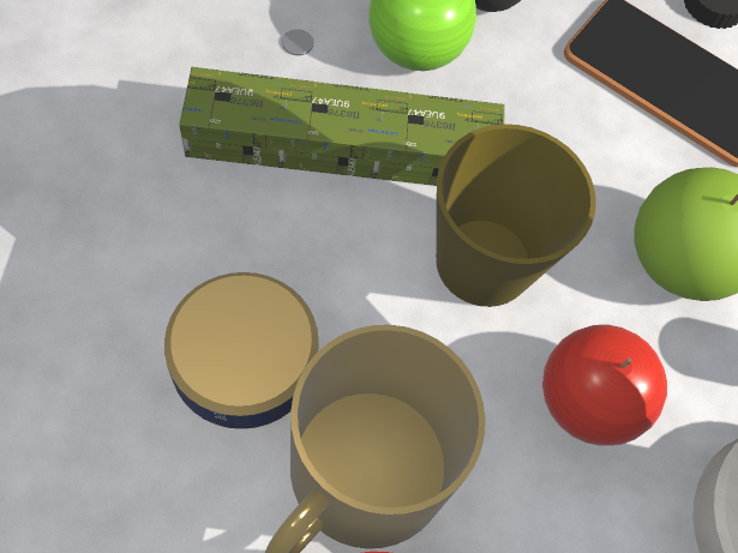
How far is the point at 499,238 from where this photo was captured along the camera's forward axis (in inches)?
22.10

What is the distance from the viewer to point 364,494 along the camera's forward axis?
48.5 centimetres

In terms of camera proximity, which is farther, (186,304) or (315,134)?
(315,134)

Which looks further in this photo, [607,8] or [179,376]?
[607,8]

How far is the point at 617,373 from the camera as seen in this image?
18.31 inches

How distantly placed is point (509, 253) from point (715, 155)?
17.3 centimetres

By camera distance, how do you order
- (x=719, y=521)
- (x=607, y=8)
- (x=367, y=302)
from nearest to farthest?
(x=719, y=521) → (x=367, y=302) → (x=607, y=8)

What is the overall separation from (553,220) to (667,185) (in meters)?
0.071

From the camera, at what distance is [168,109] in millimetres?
586

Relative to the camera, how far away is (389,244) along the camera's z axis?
557 millimetres

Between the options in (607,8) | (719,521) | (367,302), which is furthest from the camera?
(607,8)

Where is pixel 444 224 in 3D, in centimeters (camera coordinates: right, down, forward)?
(4.1, -2.8, 47.6)

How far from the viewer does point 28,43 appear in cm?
59.9

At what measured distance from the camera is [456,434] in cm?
45.8

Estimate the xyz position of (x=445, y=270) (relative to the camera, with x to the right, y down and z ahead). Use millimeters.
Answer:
(46, -4, 526)

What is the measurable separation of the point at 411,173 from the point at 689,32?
0.840 ft

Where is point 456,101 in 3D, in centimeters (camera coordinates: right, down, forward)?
(5.6, -11.2, 56.3)

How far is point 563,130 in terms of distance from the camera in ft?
1.990

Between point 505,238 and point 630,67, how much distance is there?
0.170 metres

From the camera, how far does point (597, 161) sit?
1.962 ft

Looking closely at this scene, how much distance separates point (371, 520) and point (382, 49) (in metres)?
0.327

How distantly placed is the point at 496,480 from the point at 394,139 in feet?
0.702
